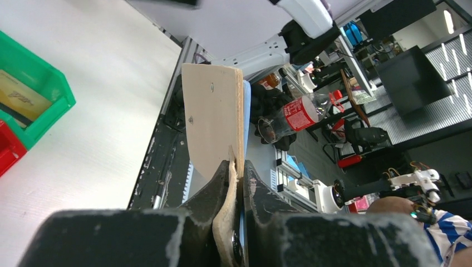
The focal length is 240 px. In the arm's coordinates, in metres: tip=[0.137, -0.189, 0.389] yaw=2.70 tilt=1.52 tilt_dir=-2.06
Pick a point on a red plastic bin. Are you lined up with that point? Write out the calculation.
Red plastic bin: pixel (12, 147)
Going straight down, the gripper lands at: (64, 248)
Offset right in the image ≈ -0.117 m
Offset up in the image ≈ 0.110 m
Image right, in the arm's axes = (cos(yaw), sin(yaw)) = (cos(2.70), sin(2.70)) = (-0.904, 0.427)
Image up, in the arm's axes = (-sin(yaw), cos(yaw)) = (-0.427, -0.904)
Move = offset right × image right + offset up × image up = -0.117 × (-0.904, 0.427) + 0.110 × (-0.427, -0.904) = (0.059, -0.149) m
Goal = tip + move = (0.137, -0.189) + (0.059, -0.149) = (0.196, -0.338) m
Length of the move = √(0.059² + (-0.149)²) = 0.160 m
Lined up (within 0.02 m)? 0.160 ≥ 0.02, so no
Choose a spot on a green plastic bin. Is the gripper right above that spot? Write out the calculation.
Green plastic bin: pixel (23, 65)
Going straight down, the gripper lands at: (64, 248)
Offset right in the image ≈ -0.162 m
Offset up in the image ≈ 0.245 m
Image right, in the arm's axes = (cos(yaw), sin(yaw)) = (cos(2.70), sin(2.70)) = (-0.904, 0.427)
Image up, in the arm's axes = (-sin(yaw), cos(yaw)) = (-0.427, -0.904)
Move = offset right × image right + offset up × image up = -0.162 × (-0.904, 0.427) + 0.245 × (-0.427, -0.904) = (0.042, -0.291) m
Goal = tip + move = (0.137, -0.189) + (0.042, -0.291) = (0.179, -0.480) m
Length of the move = √(0.042² + (-0.291)²) = 0.294 m
Lined up (within 0.02 m)? 0.294 ≥ 0.02, so no
